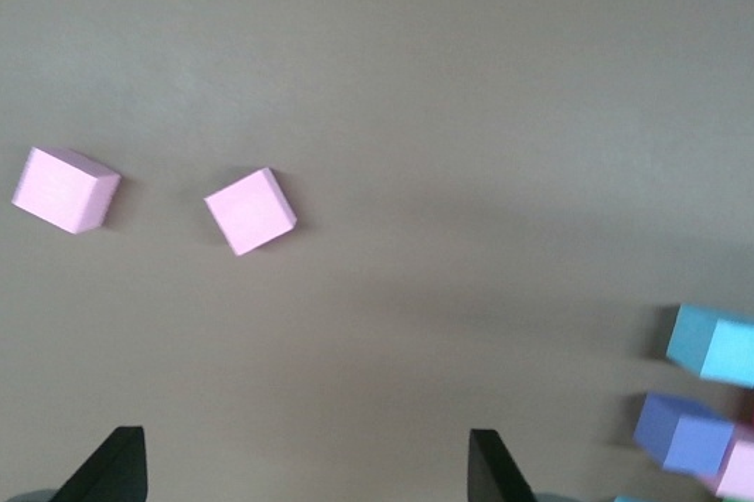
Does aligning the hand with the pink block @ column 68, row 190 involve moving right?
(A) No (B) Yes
(A) No
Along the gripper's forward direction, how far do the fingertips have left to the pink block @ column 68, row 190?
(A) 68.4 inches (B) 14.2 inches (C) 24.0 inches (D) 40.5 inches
(B) 14.2 inches
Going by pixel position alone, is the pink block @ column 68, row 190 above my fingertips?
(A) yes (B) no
(A) yes
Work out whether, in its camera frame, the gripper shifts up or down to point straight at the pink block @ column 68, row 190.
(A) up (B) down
(A) up
